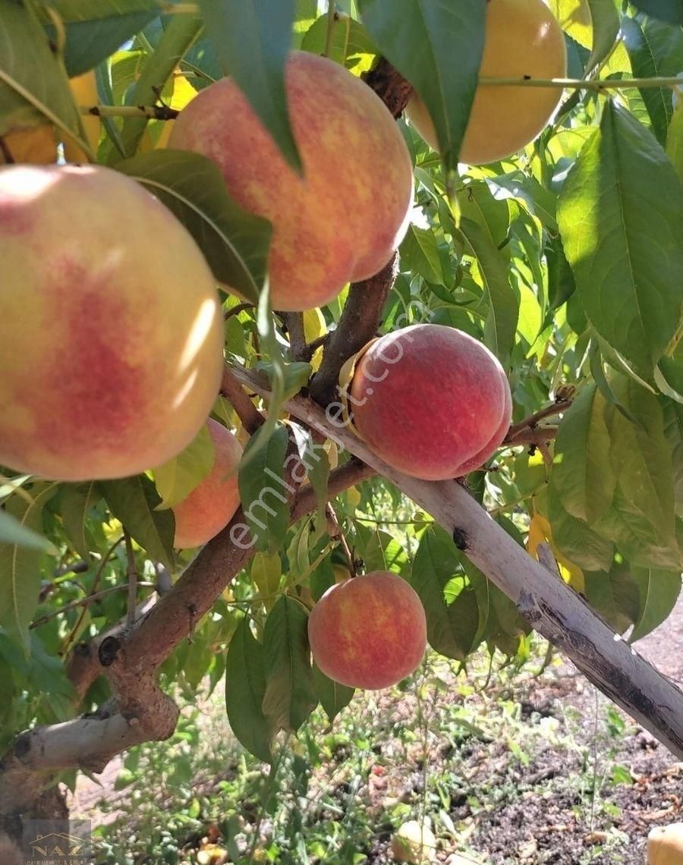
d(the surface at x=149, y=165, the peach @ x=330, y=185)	2.3 inches.
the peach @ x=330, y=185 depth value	15.1 inches.
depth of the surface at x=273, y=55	13.2 inches.
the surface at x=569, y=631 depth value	18.9 inches.
